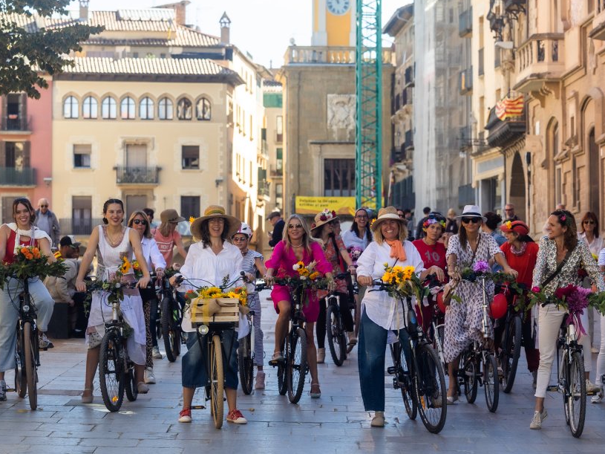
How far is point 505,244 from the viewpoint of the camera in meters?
14.3

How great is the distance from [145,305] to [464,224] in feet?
13.5

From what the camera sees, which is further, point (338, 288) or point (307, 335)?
point (338, 288)

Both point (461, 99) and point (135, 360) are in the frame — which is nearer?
point (135, 360)

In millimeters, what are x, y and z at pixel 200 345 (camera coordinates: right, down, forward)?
(-810, 939, 11099)

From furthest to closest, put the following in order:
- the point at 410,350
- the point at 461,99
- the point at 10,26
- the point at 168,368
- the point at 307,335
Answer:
the point at 461,99, the point at 10,26, the point at 168,368, the point at 307,335, the point at 410,350

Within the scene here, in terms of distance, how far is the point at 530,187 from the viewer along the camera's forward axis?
41376 millimetres

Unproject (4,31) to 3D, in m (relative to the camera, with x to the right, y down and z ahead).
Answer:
(-4.32, -2.83, 20.34)

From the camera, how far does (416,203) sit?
7537cm

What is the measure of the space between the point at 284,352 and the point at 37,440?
345 centimetres

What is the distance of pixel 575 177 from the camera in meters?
34.6

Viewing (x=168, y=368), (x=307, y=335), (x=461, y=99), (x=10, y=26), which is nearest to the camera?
(x=307, y=335)

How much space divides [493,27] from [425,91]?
21.4m

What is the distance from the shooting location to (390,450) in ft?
32.0

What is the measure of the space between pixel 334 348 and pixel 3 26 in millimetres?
7496

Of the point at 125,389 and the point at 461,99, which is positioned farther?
the point at 461,99

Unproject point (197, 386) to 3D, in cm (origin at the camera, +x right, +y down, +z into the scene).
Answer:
(-83, 125, 1108)

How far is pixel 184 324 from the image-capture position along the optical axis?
35.9 ft

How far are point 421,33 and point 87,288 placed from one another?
62.8m

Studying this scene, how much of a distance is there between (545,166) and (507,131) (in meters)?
8.64

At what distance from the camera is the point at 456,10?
221 ft

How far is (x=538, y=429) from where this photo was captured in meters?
10.8

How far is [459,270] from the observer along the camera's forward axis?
12.2 meters
